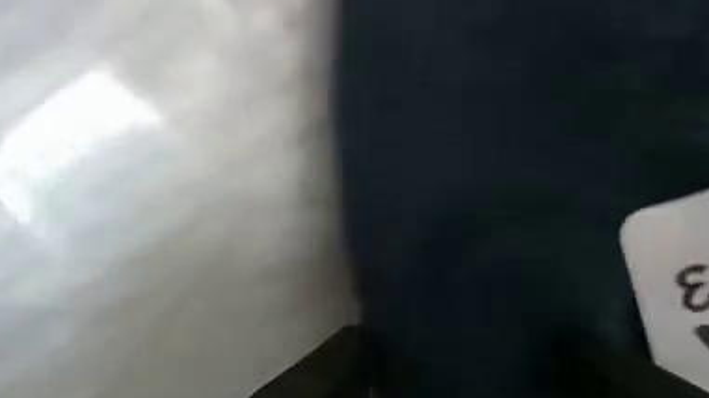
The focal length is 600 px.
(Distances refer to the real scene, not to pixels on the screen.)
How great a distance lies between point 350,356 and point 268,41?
0.215ft

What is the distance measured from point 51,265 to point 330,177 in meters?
0.053

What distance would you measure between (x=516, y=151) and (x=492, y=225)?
1.4 centimetres

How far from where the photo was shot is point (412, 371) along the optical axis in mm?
106

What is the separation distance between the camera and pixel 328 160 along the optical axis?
12.5cm

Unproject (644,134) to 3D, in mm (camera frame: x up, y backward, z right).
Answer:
(12, -107, 53)

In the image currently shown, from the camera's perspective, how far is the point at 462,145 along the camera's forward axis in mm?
110

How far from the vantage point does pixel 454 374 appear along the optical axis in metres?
0.105

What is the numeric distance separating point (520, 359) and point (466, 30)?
0.061 meters

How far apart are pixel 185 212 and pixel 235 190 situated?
0.010 metres

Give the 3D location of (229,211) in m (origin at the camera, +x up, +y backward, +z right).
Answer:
(-0.003, -0.118, -0.023)

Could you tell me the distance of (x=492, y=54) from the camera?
112 millimetres

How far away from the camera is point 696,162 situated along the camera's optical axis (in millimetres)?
105

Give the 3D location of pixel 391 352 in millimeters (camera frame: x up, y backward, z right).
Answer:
(-28, -107, 7)

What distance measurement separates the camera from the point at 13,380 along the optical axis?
104 mm

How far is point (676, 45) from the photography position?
0.111m

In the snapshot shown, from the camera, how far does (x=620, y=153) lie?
4.20 inches

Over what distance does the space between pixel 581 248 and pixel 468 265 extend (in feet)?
0.067
